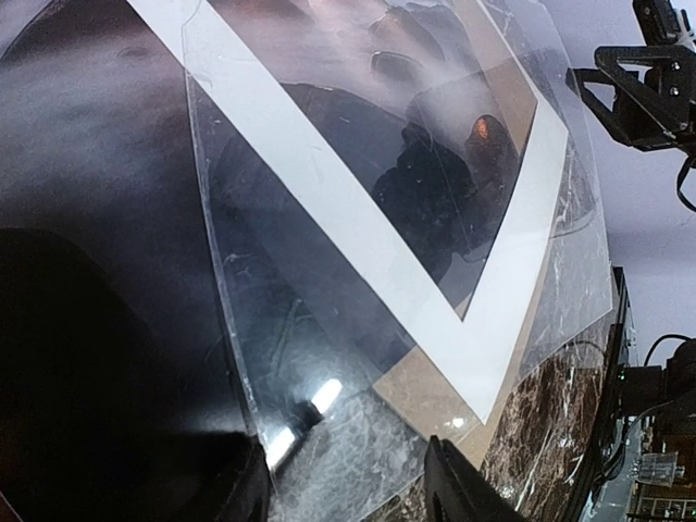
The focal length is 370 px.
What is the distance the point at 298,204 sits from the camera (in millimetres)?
113

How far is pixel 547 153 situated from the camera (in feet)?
0.905

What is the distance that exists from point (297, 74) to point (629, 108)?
0.294 meters

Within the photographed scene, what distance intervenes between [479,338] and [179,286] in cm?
13.6

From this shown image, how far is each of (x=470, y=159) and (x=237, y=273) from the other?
141 mm

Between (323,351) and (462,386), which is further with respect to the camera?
(462,386)

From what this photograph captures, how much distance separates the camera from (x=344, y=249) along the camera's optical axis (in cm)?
12.3

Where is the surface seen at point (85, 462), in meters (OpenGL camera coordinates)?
(-0.060, -0.047, -0.065)

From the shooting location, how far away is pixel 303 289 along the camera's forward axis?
11.1 cm

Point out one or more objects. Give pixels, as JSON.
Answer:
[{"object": "clear sheet", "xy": [273, 360]}]

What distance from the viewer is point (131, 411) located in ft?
0.245

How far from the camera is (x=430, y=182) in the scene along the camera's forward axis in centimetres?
15.8

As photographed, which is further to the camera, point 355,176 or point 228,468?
point 355,176

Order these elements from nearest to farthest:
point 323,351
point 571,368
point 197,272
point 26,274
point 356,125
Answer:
point 26,274, point 197,272, point 323,351, point 356,125, point 571,368

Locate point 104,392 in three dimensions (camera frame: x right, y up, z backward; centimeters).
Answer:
(-5.4, -3.0, -7.2)

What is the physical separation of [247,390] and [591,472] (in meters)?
0.413

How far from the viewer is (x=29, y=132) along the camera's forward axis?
0.214 ft

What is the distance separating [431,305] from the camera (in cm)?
14.7
